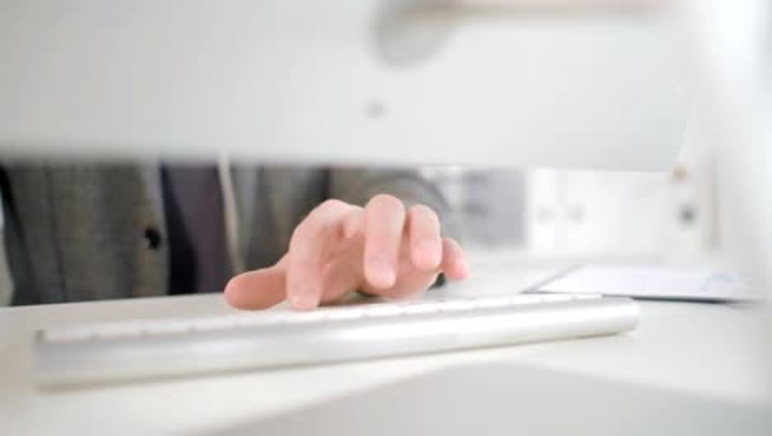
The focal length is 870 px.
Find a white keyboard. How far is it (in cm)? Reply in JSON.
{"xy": [317, 334], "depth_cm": 39.1}
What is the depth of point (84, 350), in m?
0.362
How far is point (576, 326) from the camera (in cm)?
43.6
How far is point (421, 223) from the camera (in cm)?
49.5
